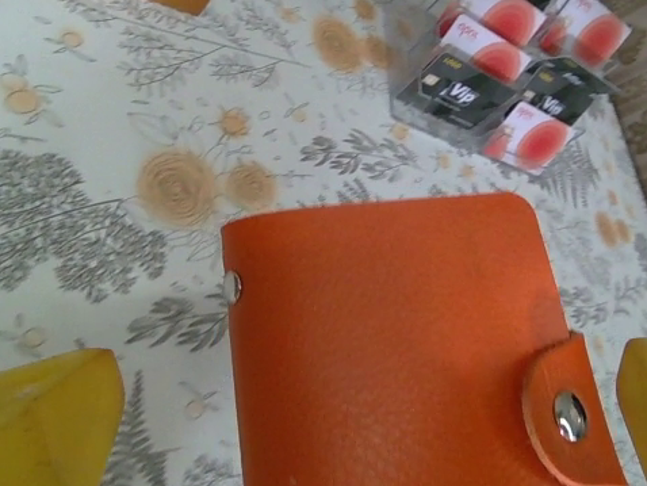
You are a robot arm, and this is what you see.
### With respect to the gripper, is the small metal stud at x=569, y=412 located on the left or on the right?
Right

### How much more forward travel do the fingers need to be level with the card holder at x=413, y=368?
Approx. 0.8 cm

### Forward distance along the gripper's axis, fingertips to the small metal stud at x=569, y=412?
Approx. 0.6 cm

